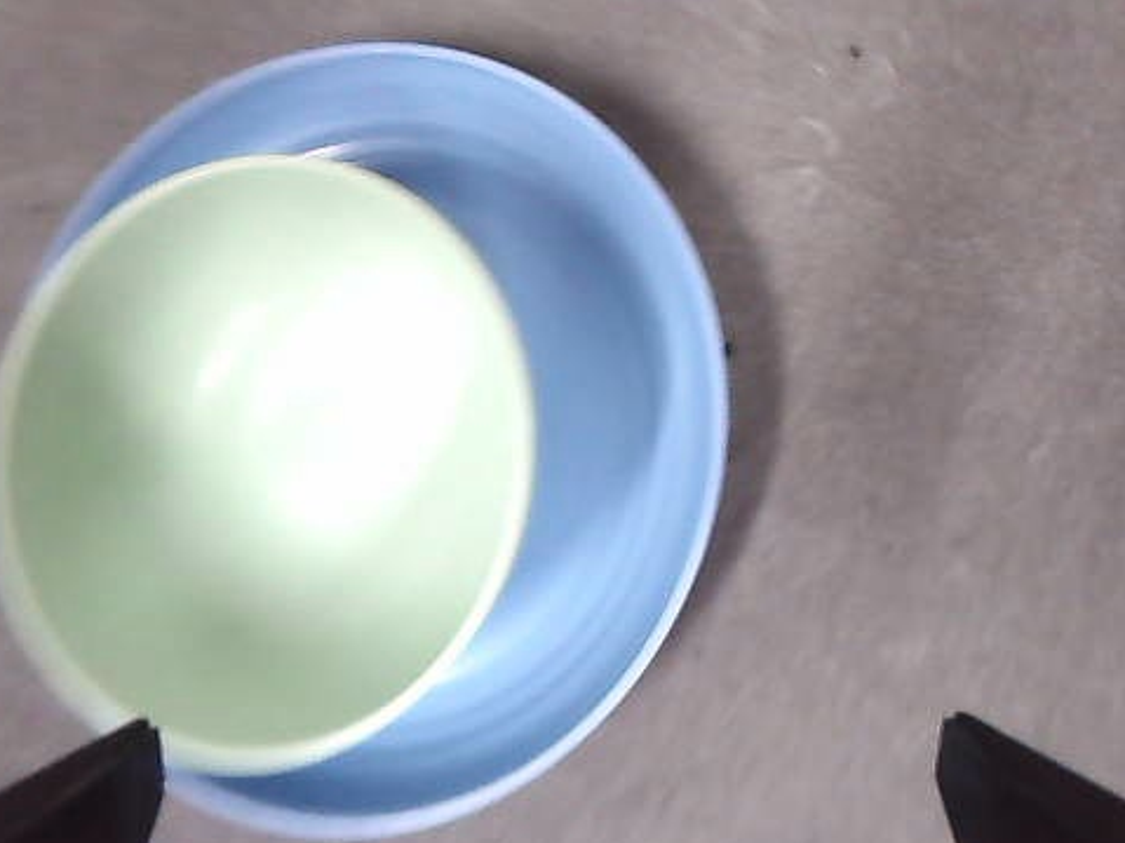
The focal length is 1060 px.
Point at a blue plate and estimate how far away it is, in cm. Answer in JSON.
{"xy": [569, 219], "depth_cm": 29.3}
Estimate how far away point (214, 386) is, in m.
0.280
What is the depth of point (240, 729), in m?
0.239
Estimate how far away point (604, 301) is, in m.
0.291
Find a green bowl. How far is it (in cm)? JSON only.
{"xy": [261, 423], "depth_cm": 28.5}
